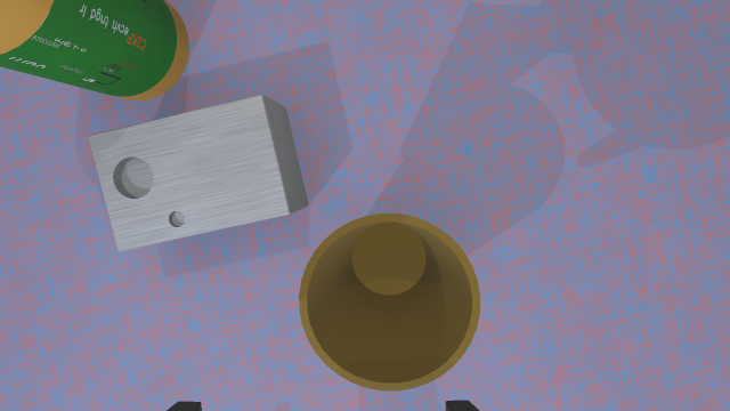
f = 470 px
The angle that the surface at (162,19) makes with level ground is 90 degrees.
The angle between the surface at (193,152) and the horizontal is 0 degrees.
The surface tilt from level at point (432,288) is 83 degrees.
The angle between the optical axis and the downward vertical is 5 degrees.
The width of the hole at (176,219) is 0.008 m.
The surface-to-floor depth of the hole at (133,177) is 0.007 m.
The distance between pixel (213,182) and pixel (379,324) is 0.101 m.
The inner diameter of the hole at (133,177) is 0.019 m.
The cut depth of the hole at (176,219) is 0.003 m.
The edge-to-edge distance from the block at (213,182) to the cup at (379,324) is 0.024 m.
